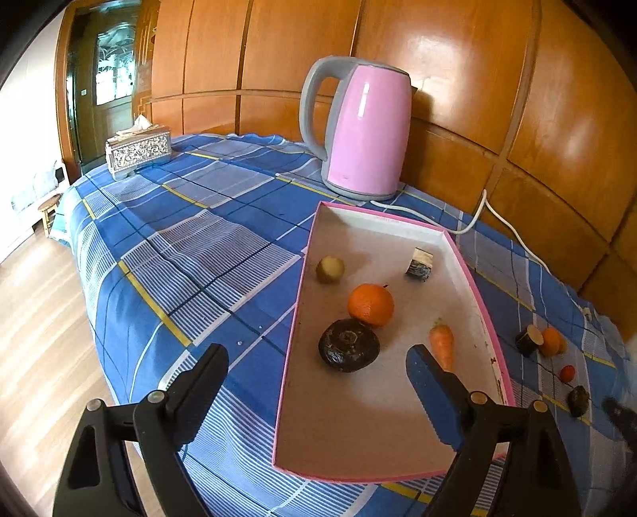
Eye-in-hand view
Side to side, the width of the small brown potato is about 27 mm.
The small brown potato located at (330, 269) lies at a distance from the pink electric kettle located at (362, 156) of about 224 mm.
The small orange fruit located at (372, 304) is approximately 37 mm in width.
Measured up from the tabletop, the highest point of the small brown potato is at 24 mm.
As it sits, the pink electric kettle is 221 mm tall.
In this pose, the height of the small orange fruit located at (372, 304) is 37 mm.
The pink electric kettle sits 347 mm from the camera.
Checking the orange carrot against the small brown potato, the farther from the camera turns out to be the small brown potato.
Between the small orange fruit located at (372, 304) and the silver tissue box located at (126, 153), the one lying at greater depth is the silver tissue box.
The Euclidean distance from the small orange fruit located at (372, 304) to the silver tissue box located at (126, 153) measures 596 mm.
